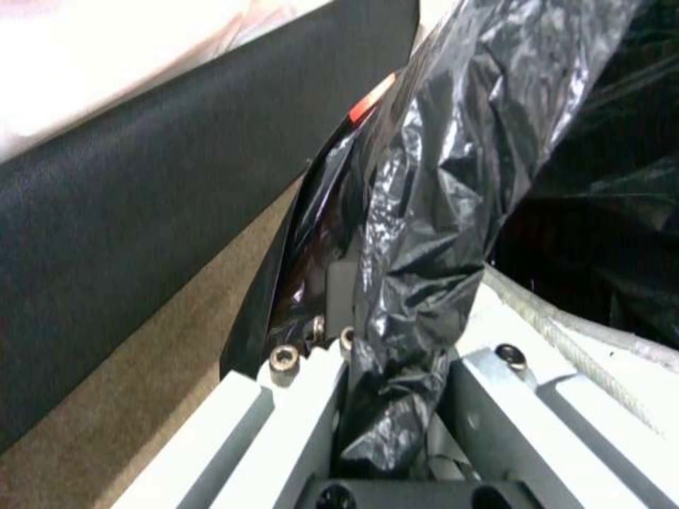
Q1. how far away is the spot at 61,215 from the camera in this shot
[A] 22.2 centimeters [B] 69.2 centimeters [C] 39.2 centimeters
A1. [A] 22.2 centimeters

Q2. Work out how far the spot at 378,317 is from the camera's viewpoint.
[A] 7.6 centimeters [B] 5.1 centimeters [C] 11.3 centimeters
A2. [A] 7.6 centimeters

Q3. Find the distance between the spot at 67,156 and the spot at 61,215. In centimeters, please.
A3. 2.9 centimeters

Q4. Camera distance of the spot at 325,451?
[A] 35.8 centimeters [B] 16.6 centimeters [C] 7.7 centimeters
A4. [C] 7.7 centimeters

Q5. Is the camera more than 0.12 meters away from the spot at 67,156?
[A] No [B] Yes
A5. [B] Yes

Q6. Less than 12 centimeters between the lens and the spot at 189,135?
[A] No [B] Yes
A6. [A] No

